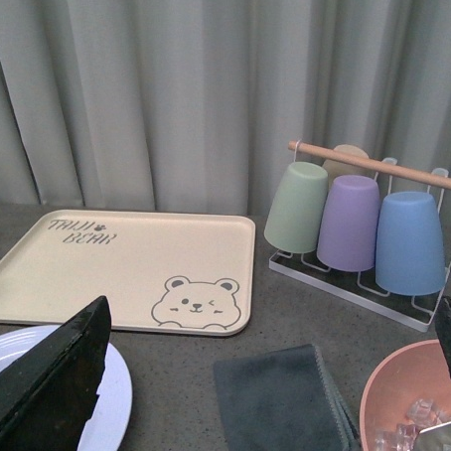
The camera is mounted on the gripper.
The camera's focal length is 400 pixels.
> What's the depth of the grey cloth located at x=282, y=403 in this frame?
Roughly 392 millimetres.
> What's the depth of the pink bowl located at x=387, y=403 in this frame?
Roughly 339 millimetres.
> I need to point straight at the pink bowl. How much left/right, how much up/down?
126 millimetres to the right, 240 millimetres down.
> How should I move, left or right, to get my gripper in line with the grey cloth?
Right.
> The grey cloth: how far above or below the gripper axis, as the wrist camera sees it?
288 millimetres down.
